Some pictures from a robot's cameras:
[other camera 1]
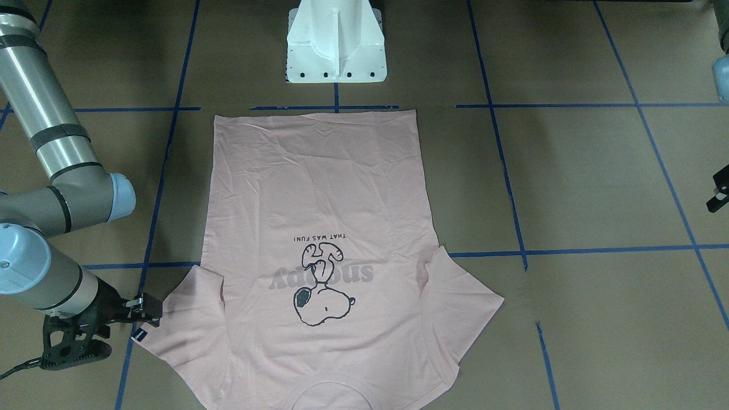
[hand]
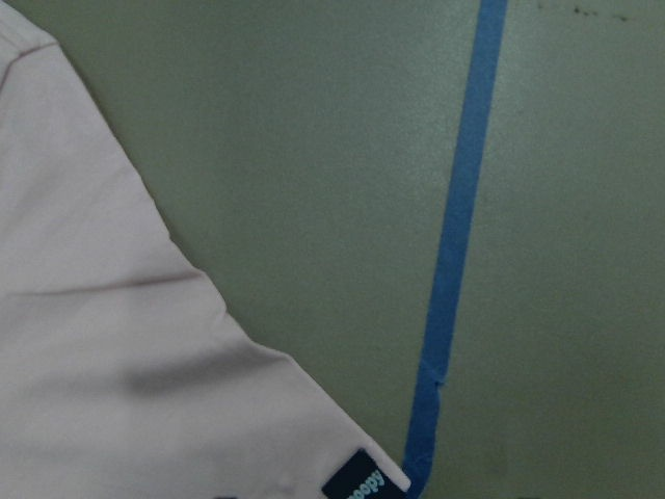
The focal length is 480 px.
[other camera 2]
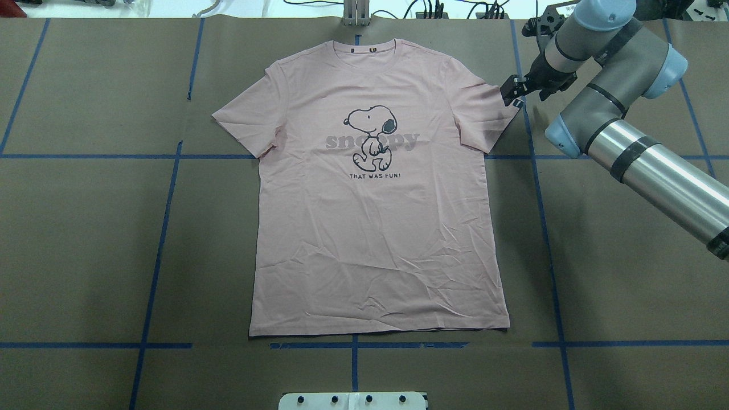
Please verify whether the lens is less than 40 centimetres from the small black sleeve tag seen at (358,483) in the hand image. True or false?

true

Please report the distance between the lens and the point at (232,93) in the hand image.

19 centimetres

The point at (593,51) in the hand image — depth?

19 centimetres

